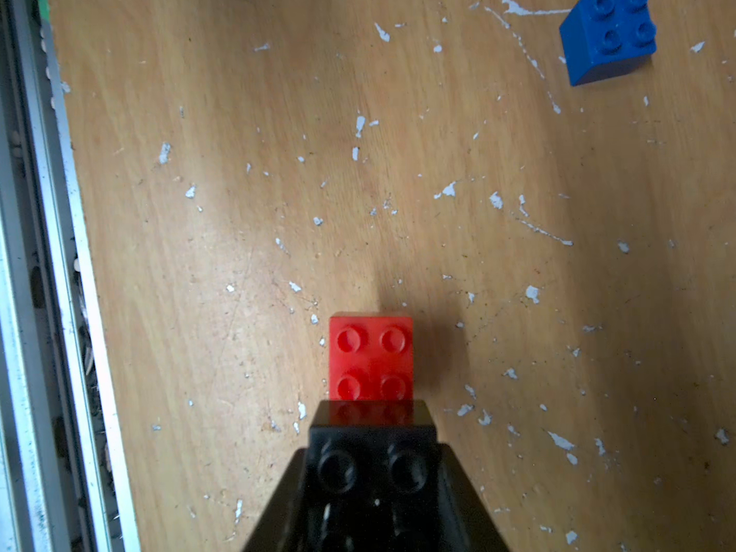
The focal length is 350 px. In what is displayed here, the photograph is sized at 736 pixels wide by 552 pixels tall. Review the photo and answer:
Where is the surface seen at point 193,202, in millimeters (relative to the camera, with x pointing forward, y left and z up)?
(189, 96, 38)

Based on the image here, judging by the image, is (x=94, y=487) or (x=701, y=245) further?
(x=94, y=487)

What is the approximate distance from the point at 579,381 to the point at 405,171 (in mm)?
138

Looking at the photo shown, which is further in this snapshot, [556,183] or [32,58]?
[32,58]

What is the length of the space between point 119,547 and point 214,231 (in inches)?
7.47

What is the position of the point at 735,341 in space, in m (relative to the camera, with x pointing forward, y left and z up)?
(0.185, -0.189, -0.032)

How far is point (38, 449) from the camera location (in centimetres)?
19.4

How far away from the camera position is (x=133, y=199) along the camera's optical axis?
0.624 feet

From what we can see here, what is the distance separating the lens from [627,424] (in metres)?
0.18

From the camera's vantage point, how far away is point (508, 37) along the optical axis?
0.19 meters

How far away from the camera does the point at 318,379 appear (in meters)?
0.19

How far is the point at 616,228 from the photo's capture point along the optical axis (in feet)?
0.61

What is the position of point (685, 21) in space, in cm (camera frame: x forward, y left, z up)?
(18.5, -16.9, 12.6)

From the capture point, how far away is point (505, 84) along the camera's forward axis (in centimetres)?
18.7

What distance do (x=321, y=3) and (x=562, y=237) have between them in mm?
176

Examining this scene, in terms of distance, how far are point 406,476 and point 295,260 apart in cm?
12.9

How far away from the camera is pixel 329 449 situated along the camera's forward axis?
0.259 feet

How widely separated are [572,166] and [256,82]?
17.6 centimetres

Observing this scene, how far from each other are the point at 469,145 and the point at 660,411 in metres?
0.16

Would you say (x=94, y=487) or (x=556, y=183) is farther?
(x=94, y=487)

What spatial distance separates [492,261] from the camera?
0.611 ft
